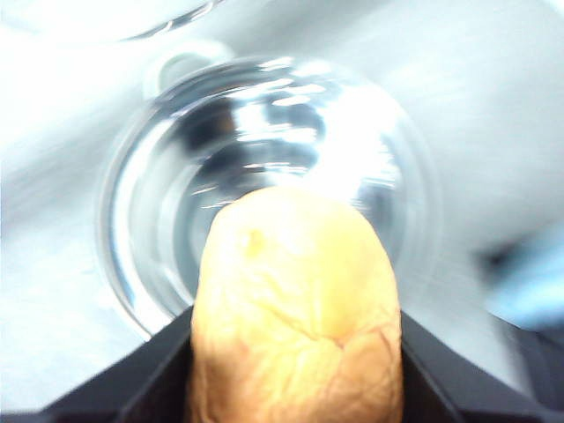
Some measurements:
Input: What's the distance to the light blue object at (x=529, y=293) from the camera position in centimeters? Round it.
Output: 36 centimeters
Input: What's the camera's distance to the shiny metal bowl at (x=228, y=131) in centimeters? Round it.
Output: 34 centimeters
